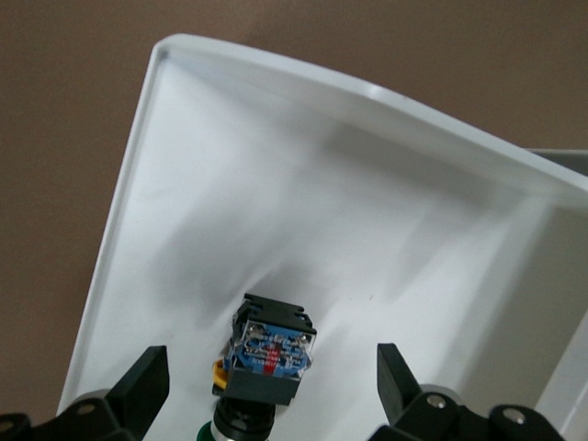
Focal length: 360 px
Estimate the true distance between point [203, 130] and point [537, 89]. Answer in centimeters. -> 26.5cm
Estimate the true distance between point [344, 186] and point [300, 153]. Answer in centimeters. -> 2.8cm
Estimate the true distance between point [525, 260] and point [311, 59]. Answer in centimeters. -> 17.8cm
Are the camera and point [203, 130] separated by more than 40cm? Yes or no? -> no
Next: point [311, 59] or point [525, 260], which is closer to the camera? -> point [525, 260]
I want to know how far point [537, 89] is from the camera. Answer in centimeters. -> 27.3cm
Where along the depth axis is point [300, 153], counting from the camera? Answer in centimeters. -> 16.6cm
